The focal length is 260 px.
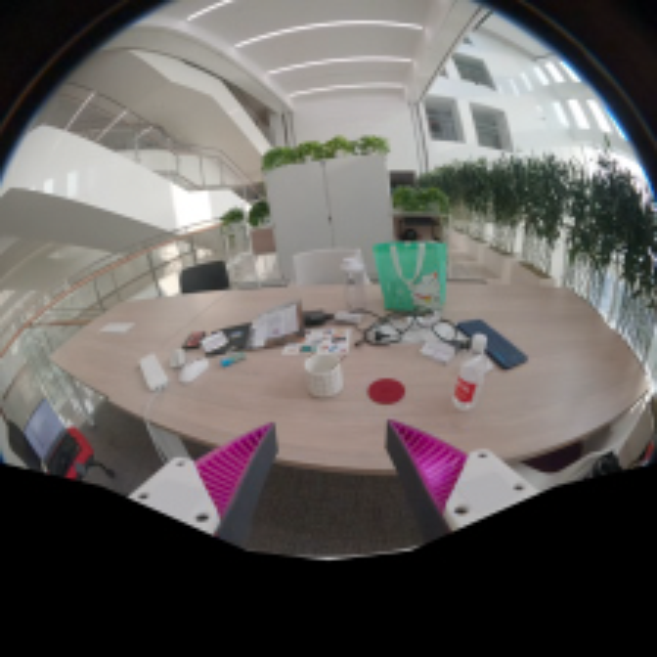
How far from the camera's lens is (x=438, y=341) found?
0.736m

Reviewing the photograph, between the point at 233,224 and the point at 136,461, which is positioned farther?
the point at 233,224

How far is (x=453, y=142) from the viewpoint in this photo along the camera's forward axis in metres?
4.650

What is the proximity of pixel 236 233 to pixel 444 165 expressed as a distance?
13.853 feet

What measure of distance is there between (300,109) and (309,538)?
8.632 meters

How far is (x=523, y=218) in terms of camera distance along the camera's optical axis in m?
2.250

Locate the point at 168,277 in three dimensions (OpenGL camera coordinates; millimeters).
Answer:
(-2840, 878, -3798)

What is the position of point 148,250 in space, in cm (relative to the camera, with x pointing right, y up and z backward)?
(-283.9, 119.0, -310.7)

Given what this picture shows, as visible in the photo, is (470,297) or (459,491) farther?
(470,297)

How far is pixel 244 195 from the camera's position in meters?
5.577

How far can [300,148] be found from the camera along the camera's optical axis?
2633 millimetres

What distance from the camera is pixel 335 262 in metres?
1.364

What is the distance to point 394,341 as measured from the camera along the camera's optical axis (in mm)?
772

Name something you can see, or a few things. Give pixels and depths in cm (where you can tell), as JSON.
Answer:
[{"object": "round table", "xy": [558, 388]}, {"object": "white cup", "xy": [324, 371]}, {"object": "bottle", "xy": [470, 373], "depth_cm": 45.2}]

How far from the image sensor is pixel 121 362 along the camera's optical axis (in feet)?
2.709

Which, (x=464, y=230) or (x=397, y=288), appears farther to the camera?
(x=464, y=230)

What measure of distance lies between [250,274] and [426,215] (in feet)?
8.878

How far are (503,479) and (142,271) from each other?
450.2 cm
